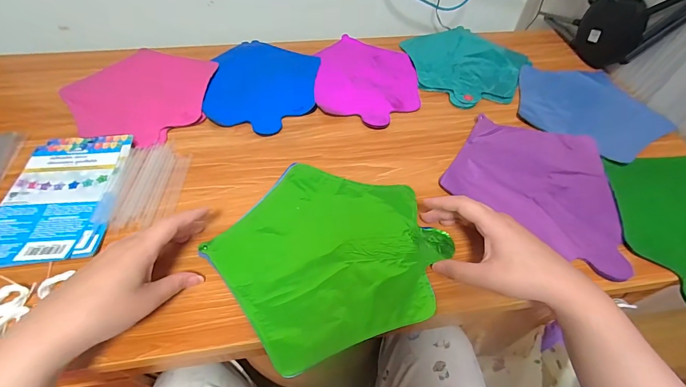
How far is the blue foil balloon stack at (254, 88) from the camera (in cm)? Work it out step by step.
Opposite edges: (210, 81), (315, 108)
True span ≈ 18.5 cm
Span in pixels = √((315 − 210)² + (108 − 81)²) = 108 px
Focal length ≈ 330 px
Depth = focal length × true span ÷ span in pixels = 330 × 18.5 ÷ 108 = 56.5 cm
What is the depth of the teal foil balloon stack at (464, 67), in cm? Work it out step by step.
Opposite edges: (400, 42), (515, 93)
True span ≈ 23.6 cm
Span in pixels = √((515 − 400)² + (93 − 42)²) = 126 px
Depth = focal length × true span ÷ span in pixels = 330 × 23.6 ÷ 126 = 61.8 cm
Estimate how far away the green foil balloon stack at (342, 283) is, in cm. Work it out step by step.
Opposite edges: (240, 308), (414, 192)
True span ≈ 23.5 cm
Span in pixels = √((414 − 240)² + (308 − 192)²) = 209 px
Depth = focal length × true span ÷ span in pixels = 330 × 23.5 ÷ 209 = 37.1 cm
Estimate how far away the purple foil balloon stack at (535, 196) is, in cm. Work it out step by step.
Opposite edges: (445, 170), (633, 274)
True span ≈ 28.5 cm
Span in pixels = √((633 − 445)² + (274 − 170)²) = 215 px
Depth = focal length × true span ÷ span in pixels = 330 × 28.5 ÷ 215 = 43.7 cm
